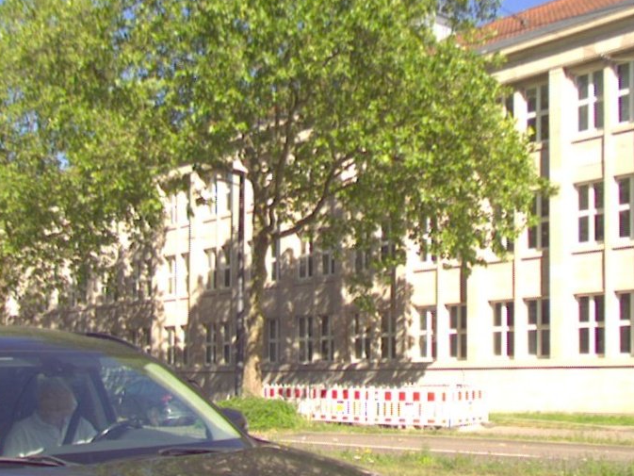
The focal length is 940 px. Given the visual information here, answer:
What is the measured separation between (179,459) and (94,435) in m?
0.44

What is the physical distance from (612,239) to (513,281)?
3.65 m

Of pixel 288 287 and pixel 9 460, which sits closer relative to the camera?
pixel 9 460

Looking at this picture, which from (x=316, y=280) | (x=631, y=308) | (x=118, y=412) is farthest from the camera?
(x=316, y=280)

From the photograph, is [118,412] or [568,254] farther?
[568,254]

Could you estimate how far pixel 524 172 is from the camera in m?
22.0

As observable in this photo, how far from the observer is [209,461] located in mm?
4400

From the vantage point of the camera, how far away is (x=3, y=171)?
40979mm

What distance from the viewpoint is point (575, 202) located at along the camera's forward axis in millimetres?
31450

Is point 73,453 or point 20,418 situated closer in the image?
point 73,453

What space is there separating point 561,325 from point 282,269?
13.7 metres

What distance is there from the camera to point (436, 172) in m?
21.2

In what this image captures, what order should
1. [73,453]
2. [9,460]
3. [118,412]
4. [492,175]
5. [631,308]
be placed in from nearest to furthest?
1. [73,453]
2. [118,412]
3. [9,460]
4. [492,175]
5. [631,308]

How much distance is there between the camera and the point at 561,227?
31.2 m

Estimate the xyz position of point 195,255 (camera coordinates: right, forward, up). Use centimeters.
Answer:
(-594, 4544, -87)

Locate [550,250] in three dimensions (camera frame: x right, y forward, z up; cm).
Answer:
(884, 3682, -55)

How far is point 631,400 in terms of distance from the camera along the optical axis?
1125 inches

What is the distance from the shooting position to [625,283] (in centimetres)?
2964

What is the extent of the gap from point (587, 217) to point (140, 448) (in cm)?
2804

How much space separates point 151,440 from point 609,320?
33738 mm

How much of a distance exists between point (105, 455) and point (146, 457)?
0.64ft

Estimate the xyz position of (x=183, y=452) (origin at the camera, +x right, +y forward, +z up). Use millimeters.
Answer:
(-657, 4471, -1019)

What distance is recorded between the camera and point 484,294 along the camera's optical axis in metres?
33.2
